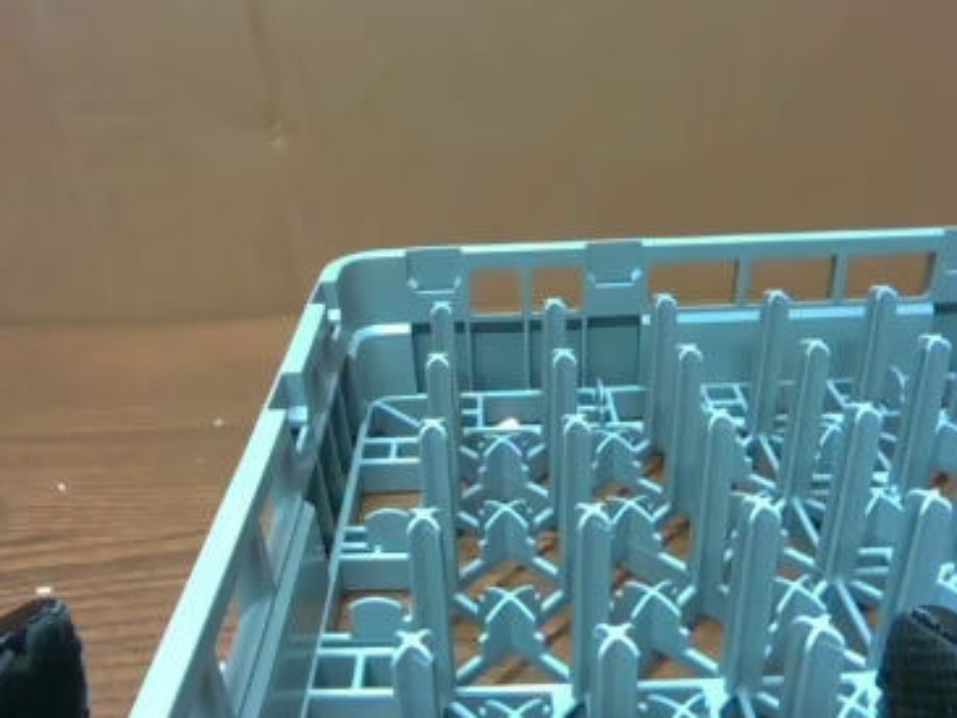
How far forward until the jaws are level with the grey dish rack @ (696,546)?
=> 203 millimetres
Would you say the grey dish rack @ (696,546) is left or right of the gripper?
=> right
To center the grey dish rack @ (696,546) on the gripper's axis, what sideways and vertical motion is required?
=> right by 84 millimetres; down by 146 millimetres
